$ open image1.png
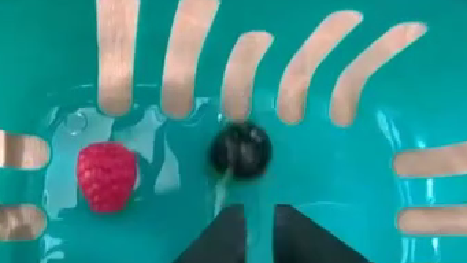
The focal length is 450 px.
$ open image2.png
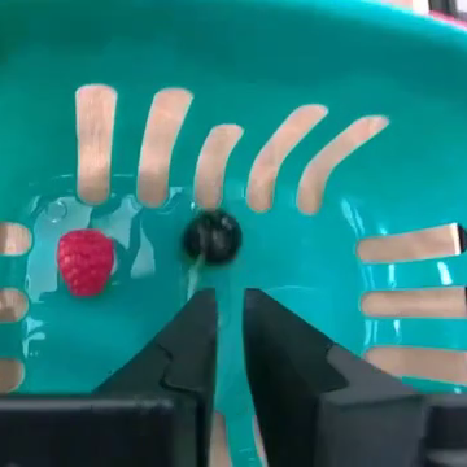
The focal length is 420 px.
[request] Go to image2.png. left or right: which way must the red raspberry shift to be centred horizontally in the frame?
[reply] right
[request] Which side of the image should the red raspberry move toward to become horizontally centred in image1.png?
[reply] right
